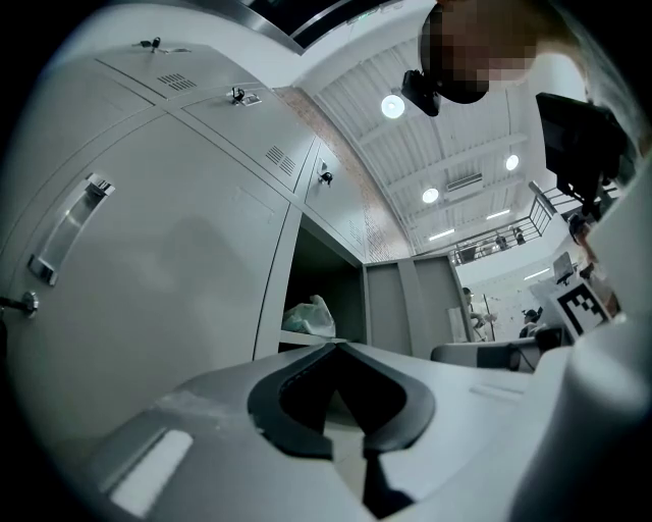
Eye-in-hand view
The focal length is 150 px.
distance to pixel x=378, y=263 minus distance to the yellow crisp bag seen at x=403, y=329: No yellow crisp bag in view.
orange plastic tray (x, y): No orange plastic tray in view.
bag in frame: Y.
